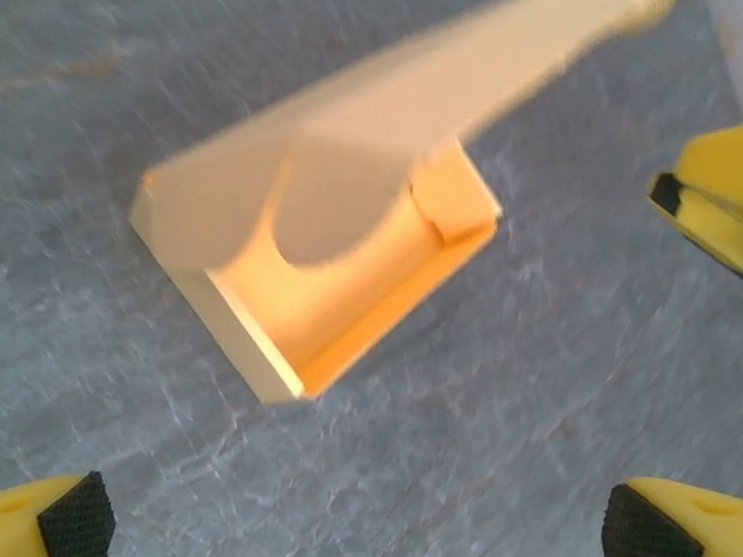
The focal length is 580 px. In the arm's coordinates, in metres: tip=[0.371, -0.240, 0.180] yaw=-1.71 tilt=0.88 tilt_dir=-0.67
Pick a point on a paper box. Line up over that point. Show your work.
Paper box: at (304, 227)
Spot straight below the gripper: (145, 477)
Offset right in the picture ≈ 0.007 m
Offset up in the picture ≈ 0.062 m
Picture right, in the arm's axes = (cos(yaw), sin(yaw)) = (cos(-1.71), sin(-1.71)) = (-0.139, -0.990)
Picture up, in the arm's axes = (-sin(yaw), cos(yaw)) = (0.990, -0.139)
Move = offset right × picture right + offset up × picture up = 0.007 × (-0.139, -0.990) + 0.062 × (0.990, -0.139) = (0.060, -0.016) m
New position = tip + move = (0.371, -0.240) + (0.060, -0.016) = (0.431, -0.256) m
Length of the move = √(0.060² + (-0.016)²) = 0.062 m
Lined up already (within 0.02 m)? 0.062 ≥ 0.02, so no
